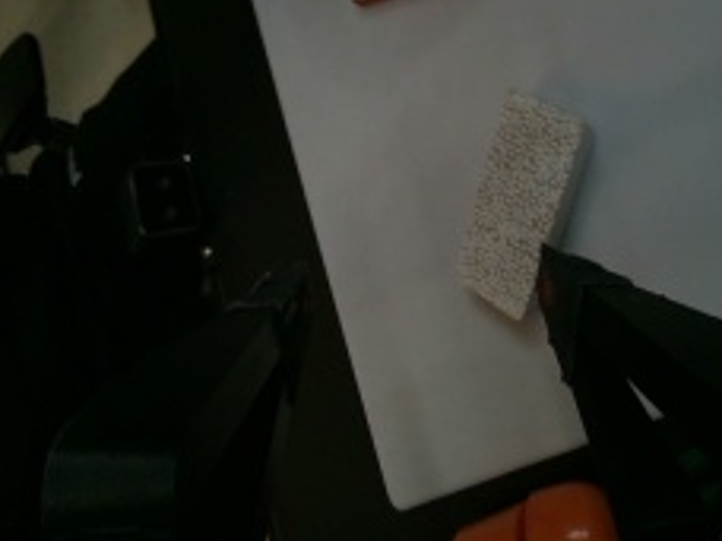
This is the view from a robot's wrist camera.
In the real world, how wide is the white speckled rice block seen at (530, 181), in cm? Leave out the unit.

3.9

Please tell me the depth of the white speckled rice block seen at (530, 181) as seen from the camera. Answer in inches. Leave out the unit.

8.8

